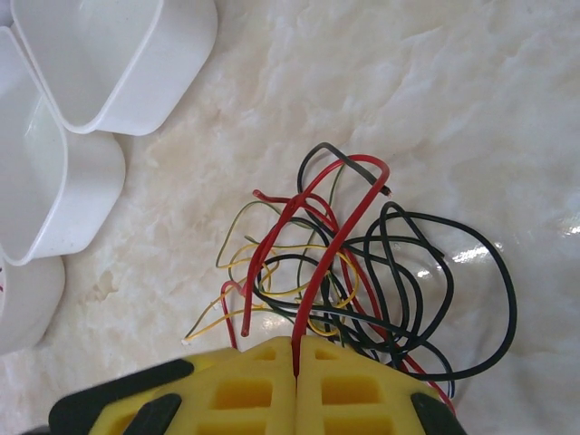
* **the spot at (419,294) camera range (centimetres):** 20.1
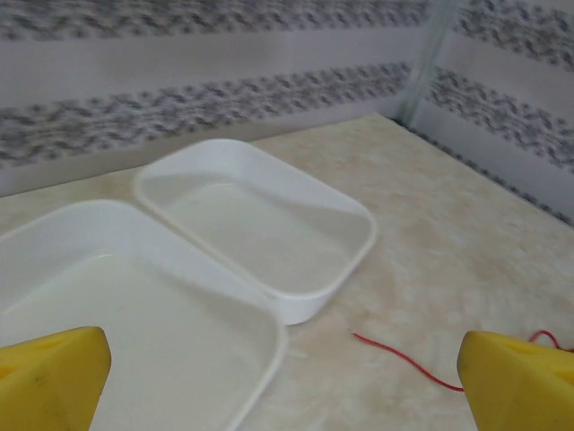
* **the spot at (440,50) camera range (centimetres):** 68.3
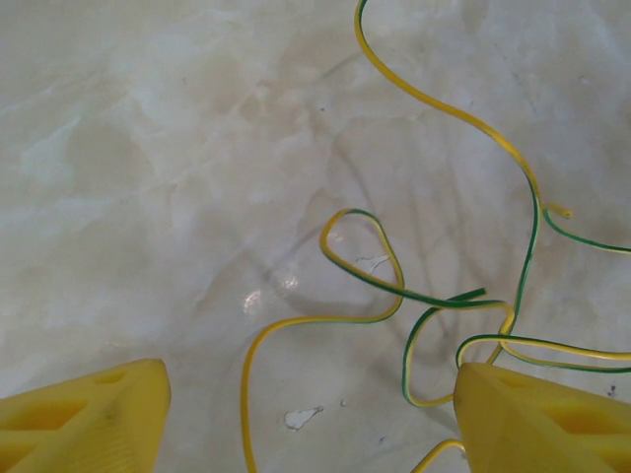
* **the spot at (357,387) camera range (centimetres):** 12.2
